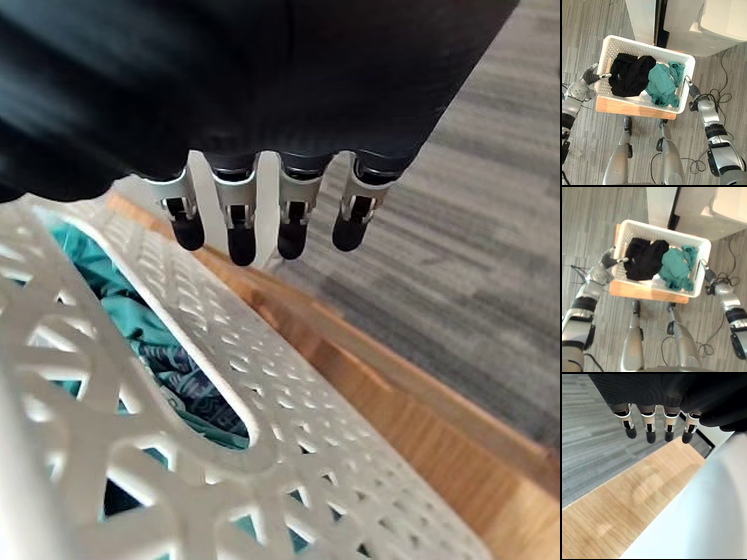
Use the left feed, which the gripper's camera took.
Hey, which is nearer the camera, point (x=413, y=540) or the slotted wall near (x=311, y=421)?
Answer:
point (x=413, y=540)
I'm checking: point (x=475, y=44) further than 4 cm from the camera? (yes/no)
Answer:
yes
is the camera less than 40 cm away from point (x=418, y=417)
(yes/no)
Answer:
yes
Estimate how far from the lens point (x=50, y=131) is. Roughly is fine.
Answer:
5 cm
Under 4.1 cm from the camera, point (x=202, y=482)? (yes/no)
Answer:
no
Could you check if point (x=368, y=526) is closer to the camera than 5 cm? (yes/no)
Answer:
no
